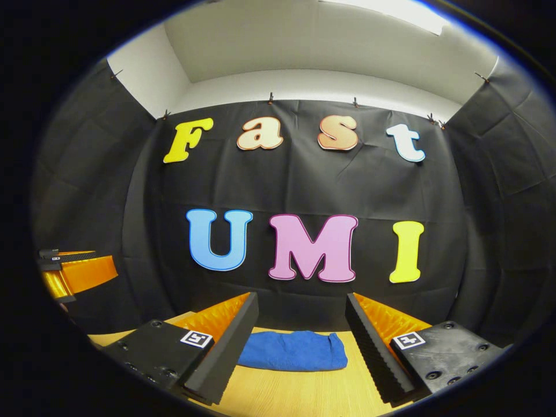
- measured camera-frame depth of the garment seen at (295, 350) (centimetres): 49
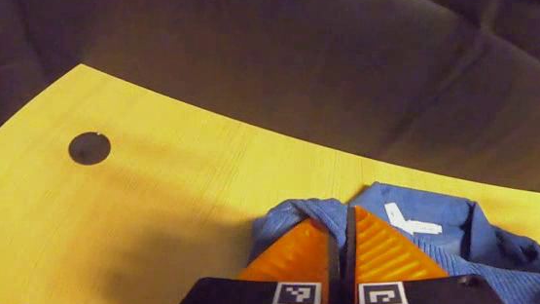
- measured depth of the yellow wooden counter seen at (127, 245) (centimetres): 27
